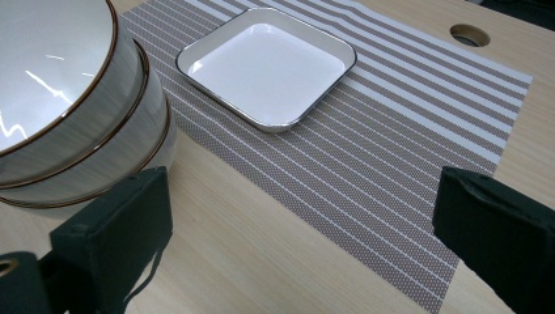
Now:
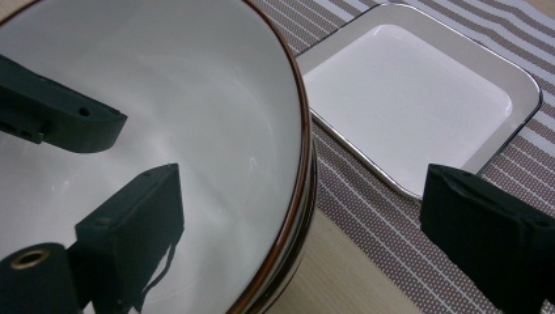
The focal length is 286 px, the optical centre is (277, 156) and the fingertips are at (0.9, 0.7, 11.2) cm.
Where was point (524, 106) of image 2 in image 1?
[348, 65]
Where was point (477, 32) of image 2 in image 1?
[326, 24]
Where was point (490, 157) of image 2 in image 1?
[322, 97]
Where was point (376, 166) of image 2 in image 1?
[245, 114]
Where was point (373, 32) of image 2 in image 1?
[250, 29]
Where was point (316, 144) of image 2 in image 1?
[198, 103]
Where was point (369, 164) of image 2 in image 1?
[240, 113]
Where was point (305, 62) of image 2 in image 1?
[193, 51]
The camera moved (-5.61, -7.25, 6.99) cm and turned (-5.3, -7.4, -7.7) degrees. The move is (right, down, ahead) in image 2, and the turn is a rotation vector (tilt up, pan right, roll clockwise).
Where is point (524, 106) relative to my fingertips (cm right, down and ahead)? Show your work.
Same point in image 1: (348, 65)
Lens distortion: small
Without the rotation = (348, 65) rotated by (5.3, 7.4, 7.7) degrees = (407, 44)
Shift in x = 407 − 524 = -117 px
Pixels from centre = 407 − 277 = 130 px
Depth = (focal length × move right − pixels from centre × move ahead) ÷ shift = (286 × (-5.61) − 130 × 6.99) ÷ (-117) = (-1604.46 − 908.7) ÷ (-117) = -2513.16 ÷ (-117) = 21.5 cm
Right of the camera ≈ 18.8 cm
Down from the camera ≈ -3.8 cm
From the fingertips = (right, down, depth) − fingertips = (18.8, -3.8, 21.5) − (0.9, 0.7, 11.2) = (17.9, -4.5, 10.3) cm
Between the fingers? no
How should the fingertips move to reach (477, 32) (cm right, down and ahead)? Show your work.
Same point in image 1: (326, 24)
Lens distortion: small
Without the rotation = (326, 24) rotated by (5.3, 7.4, 7.7) degrees = (389, -4)
Shift in x = 389 − 477 = -88 px
Pixels from centre = 389 − 277 = 112 px
Depth = (focal length × move right − pixels from centre × move ahead) ÷ shift = (286 × (-5.61) − 112 × 6.99) ÷ (-88) = (-1604.46 − 782.88) ÷ (-88) = -2387.34 ÷ (-88) = 27.1 cm
Right of the camera ≈ 19.2 cm
Down from the camera ≈ -11.9 cm
From the fingertips = (right, down, depth) − fingertips = (19.2, -11.9, 27.1) − (0.9, 0.7, 11.2) = (18.3, -12.6, 15.9) cm
Between the fingers? no
